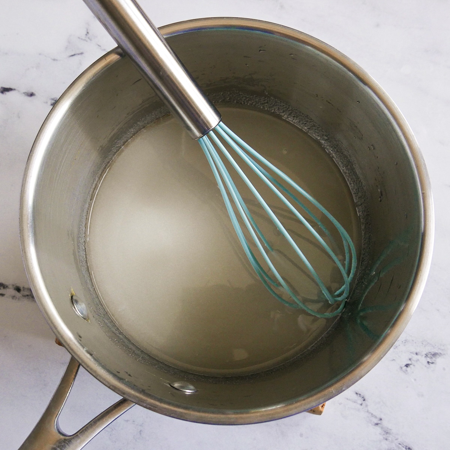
Would you mind estimating how wide the saucepan rim is? Round it.
Roughly 17 centimetres
Grasp planning: width of the cloudy liquid? Round it.
Roughly 14 centimetres
Give the 3D distance separating the cloudy liquid at pixel x=201, y=251 and the saucepan rim at pixel x=209, y=414. Round it.
Roughly 10 centimetres
I need to know which is nearer the camera, the cloudy liquid or the saucepan rim.
The saucepan rim
